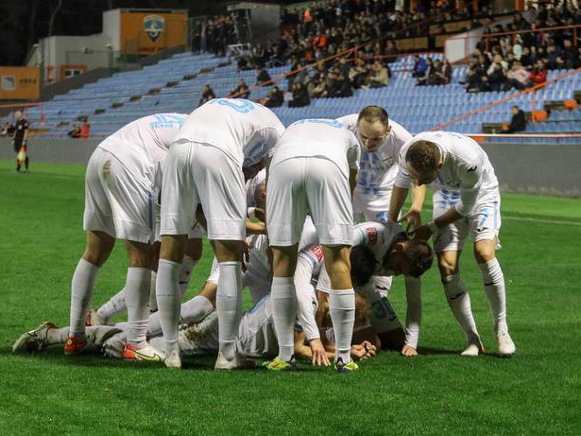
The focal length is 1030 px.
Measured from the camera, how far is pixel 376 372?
5868 millimetres

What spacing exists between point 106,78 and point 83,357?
4474 cm

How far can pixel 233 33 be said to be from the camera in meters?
43.1

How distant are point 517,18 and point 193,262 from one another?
21372 mm

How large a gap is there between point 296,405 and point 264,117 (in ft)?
6.10

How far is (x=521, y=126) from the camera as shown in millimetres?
22163

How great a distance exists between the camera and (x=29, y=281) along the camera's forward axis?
385 inches

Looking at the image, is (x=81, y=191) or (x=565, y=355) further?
(x=81, y=191)

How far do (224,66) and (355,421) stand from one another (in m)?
37.5

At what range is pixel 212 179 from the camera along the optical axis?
563 cm

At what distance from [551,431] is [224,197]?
7.07ft

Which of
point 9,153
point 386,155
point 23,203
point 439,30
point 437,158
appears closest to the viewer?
point 437,158

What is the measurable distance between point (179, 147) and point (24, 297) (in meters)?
3.67

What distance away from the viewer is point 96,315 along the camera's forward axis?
7.13 m

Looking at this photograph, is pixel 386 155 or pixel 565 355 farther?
pixel 386 155

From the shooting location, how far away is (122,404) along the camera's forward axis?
493cm

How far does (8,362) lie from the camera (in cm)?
594

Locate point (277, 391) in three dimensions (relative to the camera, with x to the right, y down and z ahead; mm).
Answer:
(-68, 887, 5269)

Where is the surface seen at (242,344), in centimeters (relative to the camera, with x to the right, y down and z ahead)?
(-30, 79, 639)

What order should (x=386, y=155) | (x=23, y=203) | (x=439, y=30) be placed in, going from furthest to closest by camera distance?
(x=439, y=30) > (x=23, y=203) > (x=386, y=155)

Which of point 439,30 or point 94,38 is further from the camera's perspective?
point 94,38

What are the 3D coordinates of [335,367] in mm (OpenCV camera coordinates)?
(257, 846, 5821)

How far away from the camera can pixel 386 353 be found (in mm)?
6696
